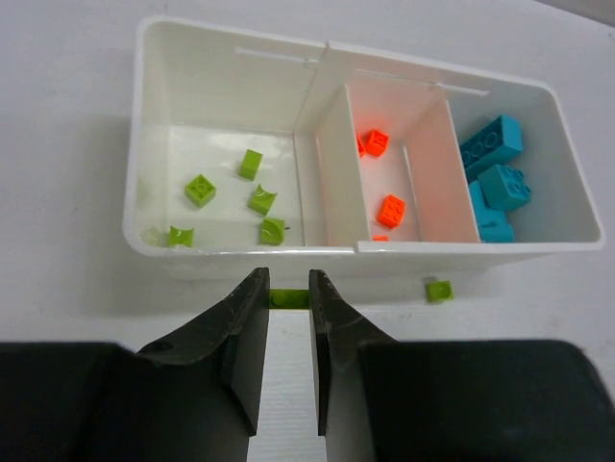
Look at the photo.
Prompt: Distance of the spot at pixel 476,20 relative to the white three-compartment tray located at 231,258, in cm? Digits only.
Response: 45.9

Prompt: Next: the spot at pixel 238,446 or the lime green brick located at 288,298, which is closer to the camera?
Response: spot at pixel 238,446

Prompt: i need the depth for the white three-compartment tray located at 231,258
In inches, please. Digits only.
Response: 7.6

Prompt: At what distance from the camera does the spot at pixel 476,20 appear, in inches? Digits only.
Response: 18.2

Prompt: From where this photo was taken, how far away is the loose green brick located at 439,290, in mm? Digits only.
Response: 311

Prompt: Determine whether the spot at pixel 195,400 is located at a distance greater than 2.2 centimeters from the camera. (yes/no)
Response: Yes

